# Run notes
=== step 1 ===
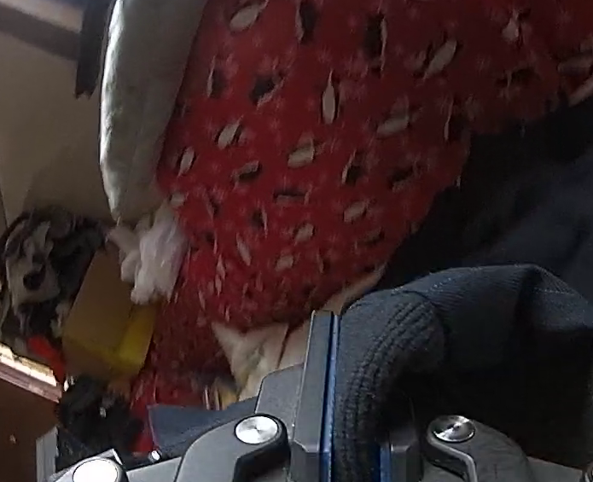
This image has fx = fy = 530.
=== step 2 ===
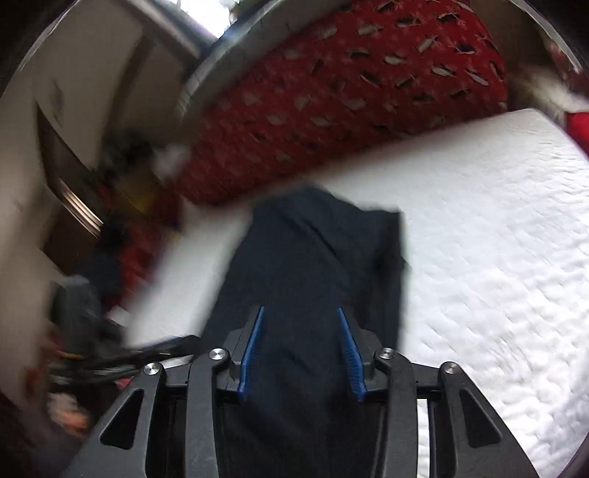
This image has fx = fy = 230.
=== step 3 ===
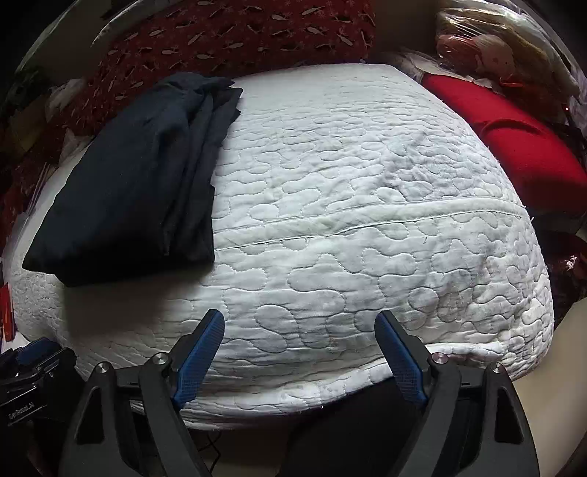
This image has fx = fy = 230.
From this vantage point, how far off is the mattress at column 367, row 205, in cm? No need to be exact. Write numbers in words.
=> Seventeen centimetres.
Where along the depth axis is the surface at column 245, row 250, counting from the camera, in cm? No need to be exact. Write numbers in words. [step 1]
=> Seventy-two centimetres.
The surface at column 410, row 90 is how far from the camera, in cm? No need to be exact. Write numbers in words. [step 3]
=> Twenty-seven centimetres.
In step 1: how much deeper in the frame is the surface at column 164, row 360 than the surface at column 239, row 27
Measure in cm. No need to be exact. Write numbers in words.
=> Seventy-six centimetres.
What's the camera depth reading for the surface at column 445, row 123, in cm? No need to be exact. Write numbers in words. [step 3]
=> Twenty-two centimetres.
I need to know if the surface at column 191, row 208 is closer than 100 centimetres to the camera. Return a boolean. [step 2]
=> True
